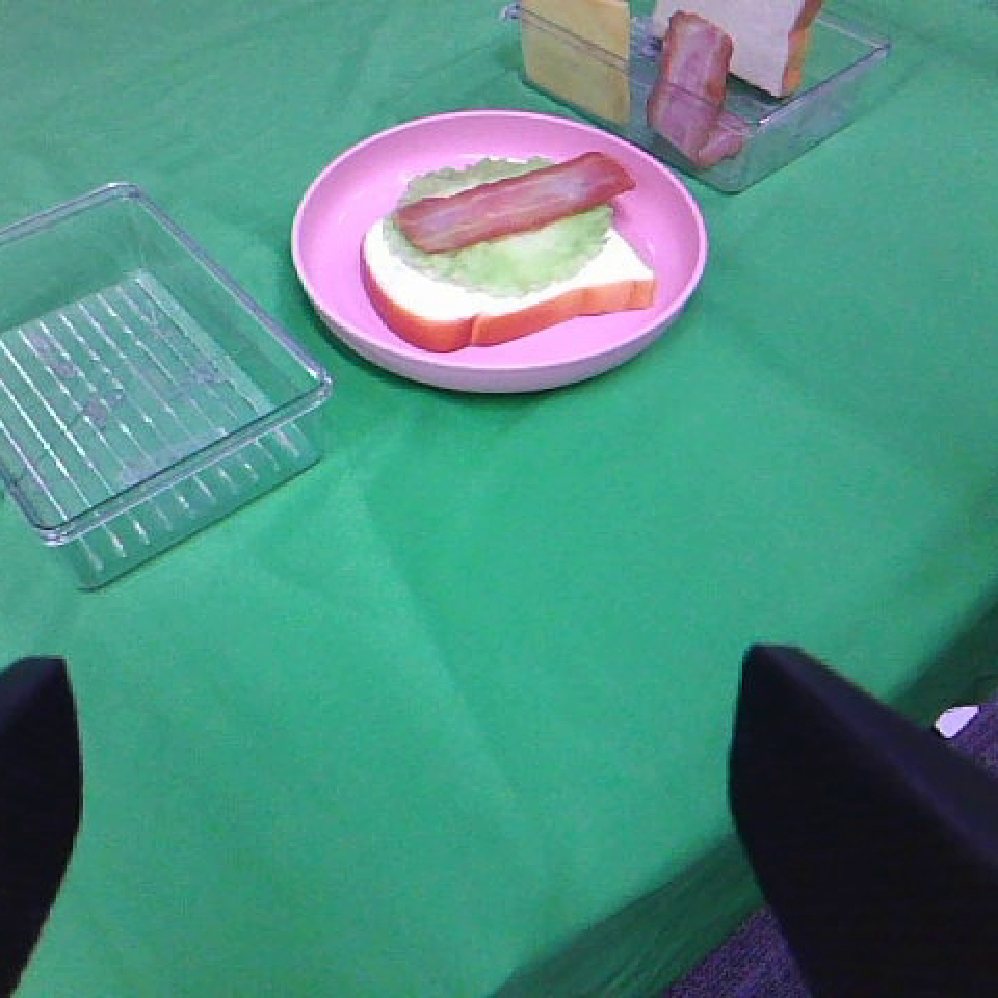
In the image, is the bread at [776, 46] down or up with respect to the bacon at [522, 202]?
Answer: up
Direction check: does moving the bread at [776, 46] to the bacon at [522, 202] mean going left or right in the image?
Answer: left
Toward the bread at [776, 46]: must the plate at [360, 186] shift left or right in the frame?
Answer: right
